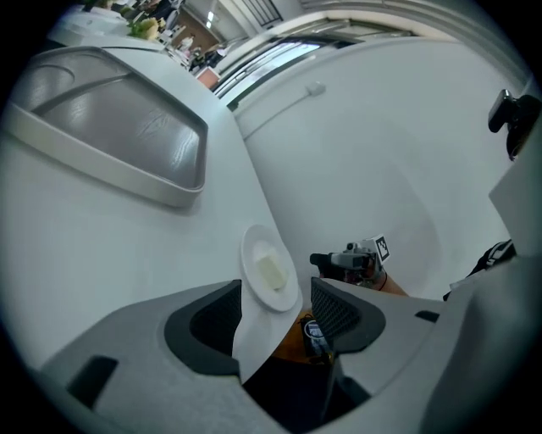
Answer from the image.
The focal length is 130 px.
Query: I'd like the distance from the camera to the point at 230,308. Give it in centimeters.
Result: 6.9
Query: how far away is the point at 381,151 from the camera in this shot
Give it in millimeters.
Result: 399
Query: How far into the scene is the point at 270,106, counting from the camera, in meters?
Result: 0.668
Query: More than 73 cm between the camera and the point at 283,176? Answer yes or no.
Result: No.
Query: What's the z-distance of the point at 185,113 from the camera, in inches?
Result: 7.8
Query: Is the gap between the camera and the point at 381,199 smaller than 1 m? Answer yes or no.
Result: Yes.
